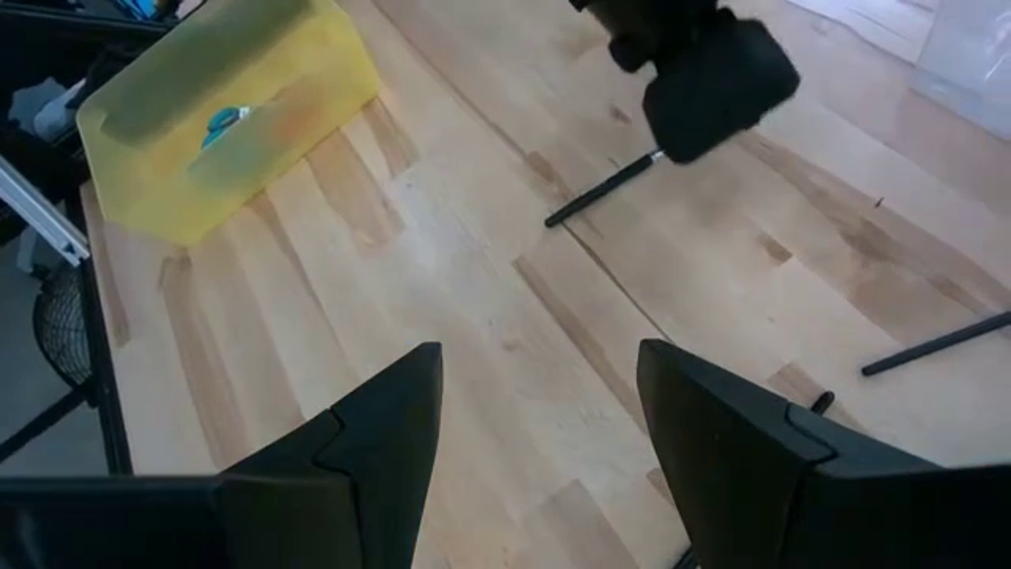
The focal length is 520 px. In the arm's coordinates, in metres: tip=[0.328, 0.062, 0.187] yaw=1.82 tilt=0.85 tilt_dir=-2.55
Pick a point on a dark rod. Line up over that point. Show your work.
Dark rod: pixel (995, 323)
Going straight down, the gripper lands at: (656, 458)
Gap right in the picture ≈ 0.169 m
Gap up in the picture ≈ 0.057 m
Picture right, in the arm's axes = (cos(yaw), sin(yaw)) = (cos(1.82), sin(1.82)) = (-0.247, 0.969)
Picture up, in the arm's axes = (-sin(yaw), cos(yaw)) = (-0.969, -0.247)
Move = gap right * picture right + gap up * picture up = 0.169 * (-0.247, 0.969) + 0.057 * (-0.969, -0.247) = (-0.097, 0.150) m
Target = tip + move = (0.328, 0.062) + (-0.097, 0.150) = (0.231, 0.212) m
Distance to move = sqrt((-0.097)^2 + 0.150^2) = 0.179 m
Lined up before moving (within 0.02 m)? 0.179 >= 0.02, so no
